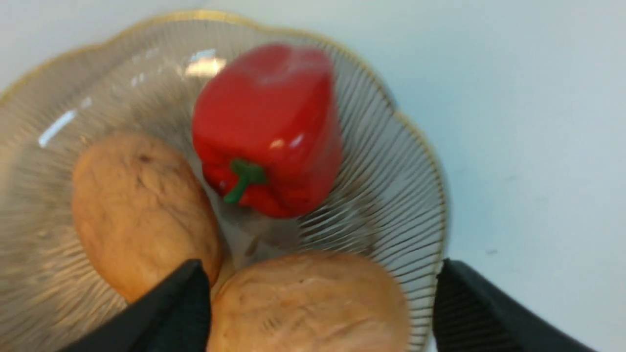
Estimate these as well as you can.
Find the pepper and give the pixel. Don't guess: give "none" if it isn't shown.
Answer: (268,129)
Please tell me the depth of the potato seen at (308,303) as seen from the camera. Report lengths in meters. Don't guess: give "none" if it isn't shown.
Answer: 0.188 meters
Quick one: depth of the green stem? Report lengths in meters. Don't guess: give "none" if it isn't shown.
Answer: 0.218 meters
